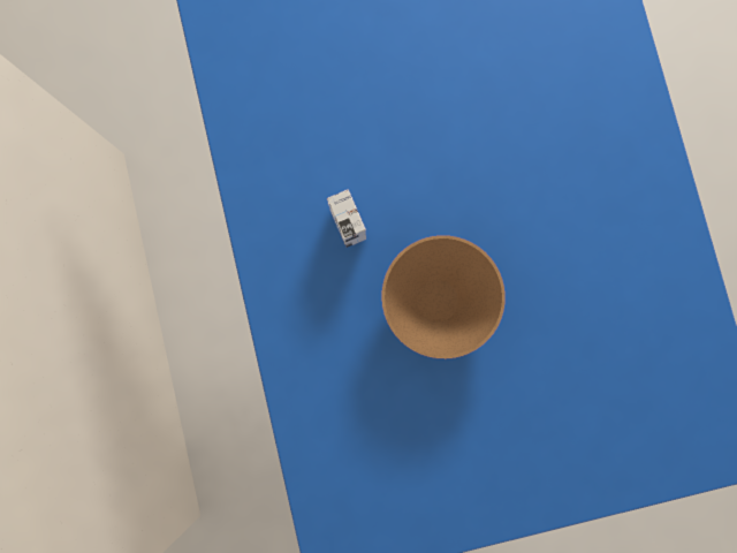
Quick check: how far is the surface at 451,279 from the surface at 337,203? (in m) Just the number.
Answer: 0.159
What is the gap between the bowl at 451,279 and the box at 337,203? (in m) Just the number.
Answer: 0.043
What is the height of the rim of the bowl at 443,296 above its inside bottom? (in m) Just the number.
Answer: 0.067
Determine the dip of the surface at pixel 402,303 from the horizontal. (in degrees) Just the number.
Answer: 52
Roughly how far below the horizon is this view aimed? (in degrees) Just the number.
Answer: 84
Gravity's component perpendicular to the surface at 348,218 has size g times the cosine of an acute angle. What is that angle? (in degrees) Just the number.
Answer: 0
